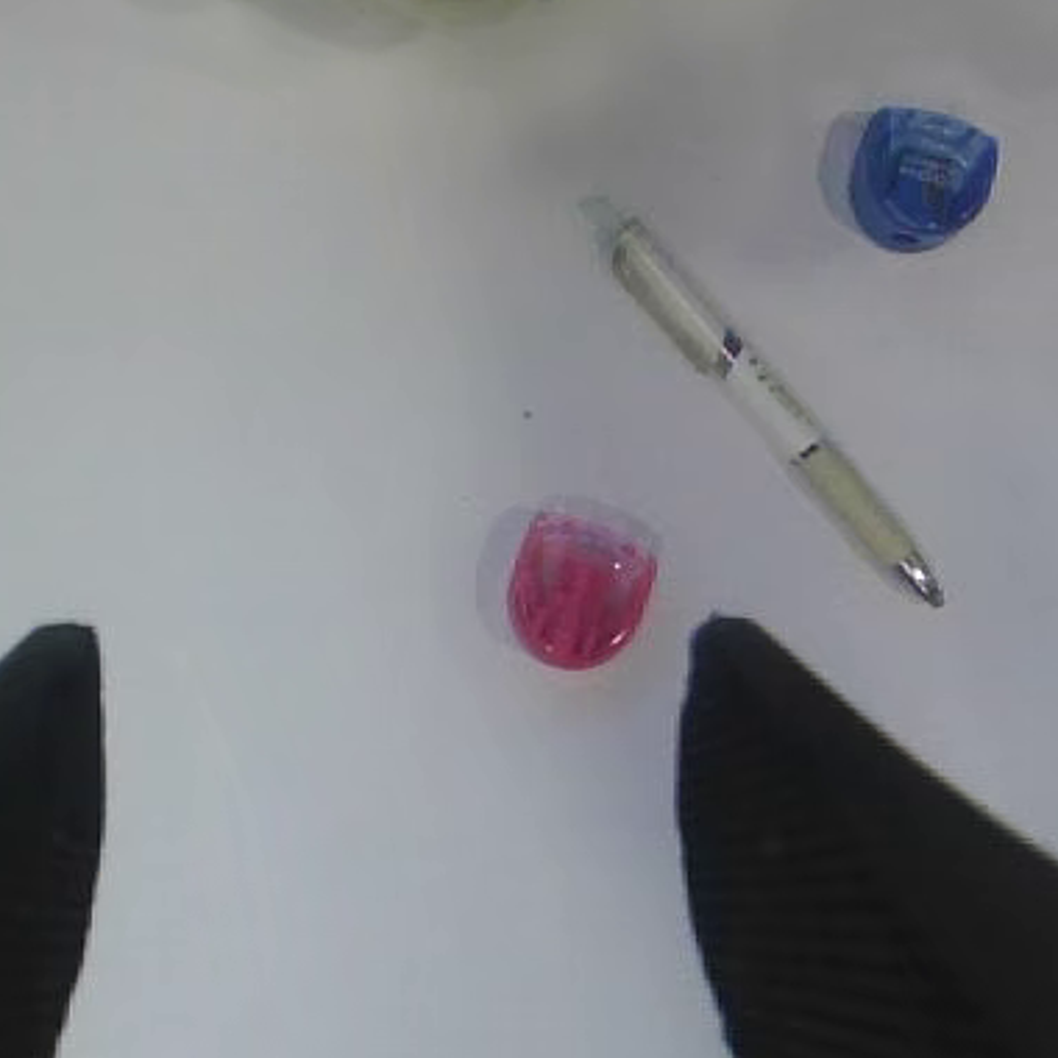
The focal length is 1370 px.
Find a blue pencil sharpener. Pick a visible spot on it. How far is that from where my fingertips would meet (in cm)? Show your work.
Where the fingertips would meet: at (392, 718), depth ≈ 12.0 cm
Blue pencil sharpener: at (925, 165), depth ≈ 40.0 cm
Ahead = object depth - fingertip depth = 40.0 - 12.0 = 28.0 cm
Right of the fingertips ≈ 16.0 cm
Down from the fingertips ≈ -8.8 cm
Distance = √(ahead² + right² + down²) = √(28.0² + 16.0² + (-8.8)²) = 33.4 cm
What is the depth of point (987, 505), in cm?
39.6
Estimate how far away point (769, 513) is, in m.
0.397
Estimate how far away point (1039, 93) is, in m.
0.423
